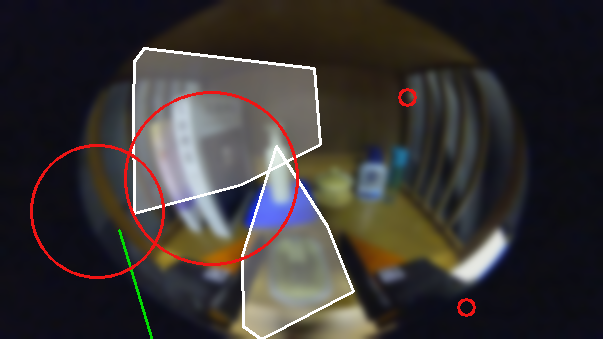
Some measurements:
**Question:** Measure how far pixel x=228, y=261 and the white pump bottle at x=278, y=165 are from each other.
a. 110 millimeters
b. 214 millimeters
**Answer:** b. 214 millimeters

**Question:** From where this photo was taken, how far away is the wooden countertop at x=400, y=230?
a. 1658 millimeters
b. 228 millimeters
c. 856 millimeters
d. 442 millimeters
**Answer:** b. 228 millimeters

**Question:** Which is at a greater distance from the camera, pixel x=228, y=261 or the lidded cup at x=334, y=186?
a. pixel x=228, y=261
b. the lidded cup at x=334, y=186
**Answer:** b. the lidded cup at x=334, y=186

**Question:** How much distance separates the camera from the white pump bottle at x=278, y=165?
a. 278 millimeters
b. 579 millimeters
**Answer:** a. 278 millimeters

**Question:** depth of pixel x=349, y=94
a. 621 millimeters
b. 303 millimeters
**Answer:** b. 303 millimeters

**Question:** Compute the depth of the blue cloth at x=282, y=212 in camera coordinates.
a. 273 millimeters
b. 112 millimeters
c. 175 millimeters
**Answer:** a. 273 millimeters

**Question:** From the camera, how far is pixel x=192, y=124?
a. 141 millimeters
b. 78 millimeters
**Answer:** a. 141 millimeters

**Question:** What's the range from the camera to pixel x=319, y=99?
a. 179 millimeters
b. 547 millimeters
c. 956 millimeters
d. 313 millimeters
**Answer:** d. 313 millimeters

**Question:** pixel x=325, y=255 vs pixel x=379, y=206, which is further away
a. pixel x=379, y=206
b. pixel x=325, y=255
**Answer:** a. pixel x=379, y=206

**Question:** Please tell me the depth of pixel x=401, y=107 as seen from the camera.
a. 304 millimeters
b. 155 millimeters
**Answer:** a. 304 millimeters

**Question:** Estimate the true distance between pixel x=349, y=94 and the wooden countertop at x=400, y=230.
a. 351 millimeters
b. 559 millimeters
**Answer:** a. 351 millimeters

